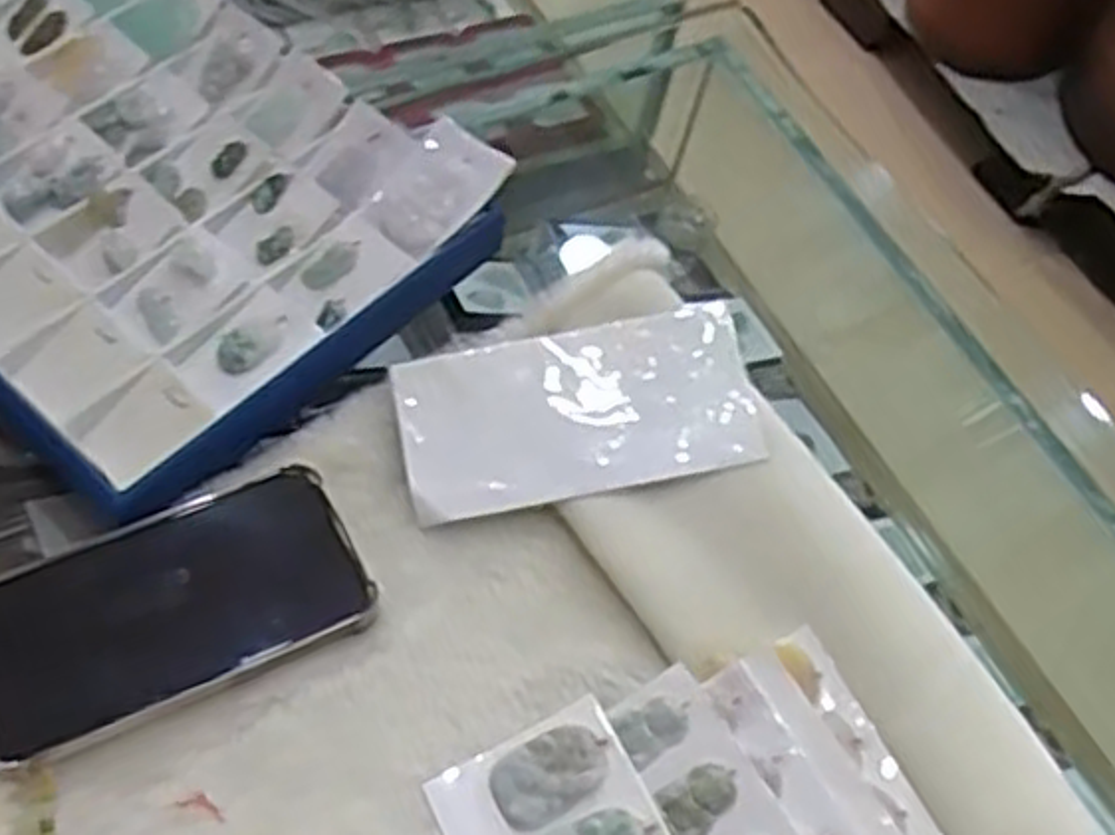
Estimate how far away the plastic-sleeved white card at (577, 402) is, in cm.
54.9
